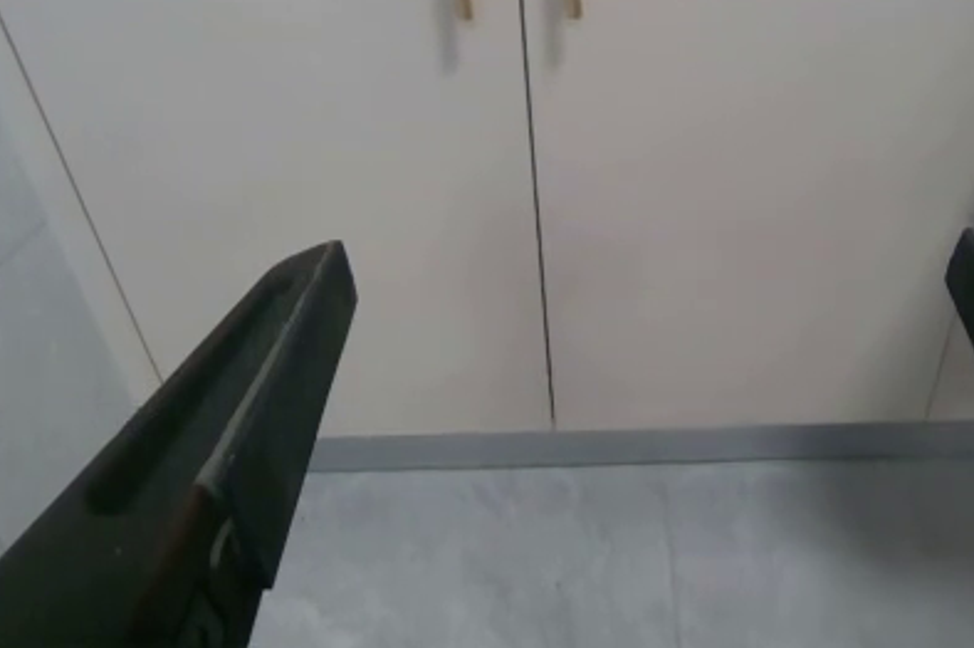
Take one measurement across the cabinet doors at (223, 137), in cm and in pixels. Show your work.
Physical size ≈ 40.1 cm
Edges: (61, 149), (524, 115)
Size in the image = √((524 - 61)² + (149 - 115)²) = 464 px
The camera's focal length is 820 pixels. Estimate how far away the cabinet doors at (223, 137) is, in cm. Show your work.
Depth = focal length × physical size / size in the image = 820 × 40.1 / 464 = 70.9 cm
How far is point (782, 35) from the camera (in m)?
0.642
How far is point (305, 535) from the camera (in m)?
0.946
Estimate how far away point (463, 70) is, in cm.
65.6
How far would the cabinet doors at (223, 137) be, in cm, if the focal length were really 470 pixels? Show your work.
Depth = focal length × physical size / size in the image = 470 × 40.1 / 464 = 40.6 cm
